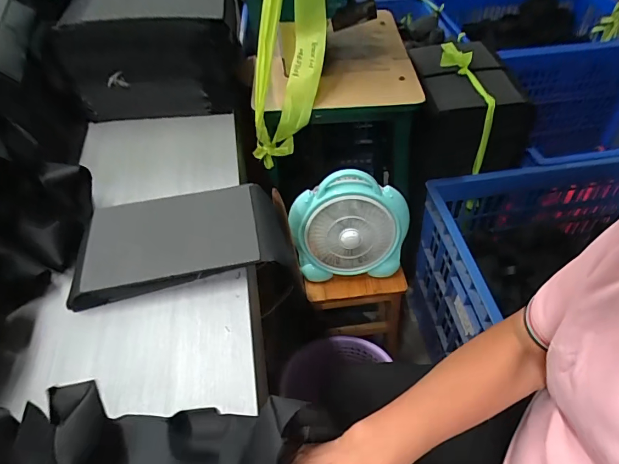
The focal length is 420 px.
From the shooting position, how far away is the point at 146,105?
82.8cm

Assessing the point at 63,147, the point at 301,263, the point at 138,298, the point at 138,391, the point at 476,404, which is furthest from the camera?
the point at 301,263

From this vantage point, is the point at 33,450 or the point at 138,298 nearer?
the point at 33,450

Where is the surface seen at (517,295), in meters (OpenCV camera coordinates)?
(0.535, 0.163, 1.013)

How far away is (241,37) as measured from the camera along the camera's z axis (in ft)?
5.923

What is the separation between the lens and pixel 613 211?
1.174m

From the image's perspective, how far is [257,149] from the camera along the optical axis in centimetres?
89.0

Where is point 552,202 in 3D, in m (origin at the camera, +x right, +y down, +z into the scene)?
(0.697, -0.083, 1.148)

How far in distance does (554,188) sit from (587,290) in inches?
38.56

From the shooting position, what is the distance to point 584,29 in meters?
1.936

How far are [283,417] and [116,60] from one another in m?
0.675

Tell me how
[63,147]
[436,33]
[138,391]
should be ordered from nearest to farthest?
[138,391] < [63,147] < [436,33]

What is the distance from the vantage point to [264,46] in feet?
2.488

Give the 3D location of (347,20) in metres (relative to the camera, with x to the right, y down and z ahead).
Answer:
(0.084, -0.434, 0.915)

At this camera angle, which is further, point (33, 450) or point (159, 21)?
point (159, 21)

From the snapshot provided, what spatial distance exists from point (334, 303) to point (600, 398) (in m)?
0.670

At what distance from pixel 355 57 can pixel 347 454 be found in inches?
33.22

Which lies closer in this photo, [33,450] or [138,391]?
[33,450]

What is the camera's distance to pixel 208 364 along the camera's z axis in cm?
47.5

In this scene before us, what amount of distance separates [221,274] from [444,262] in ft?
2.165

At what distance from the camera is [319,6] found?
0.815 meters

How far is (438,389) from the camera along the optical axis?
36.5 cm

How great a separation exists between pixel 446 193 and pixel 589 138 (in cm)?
103.8
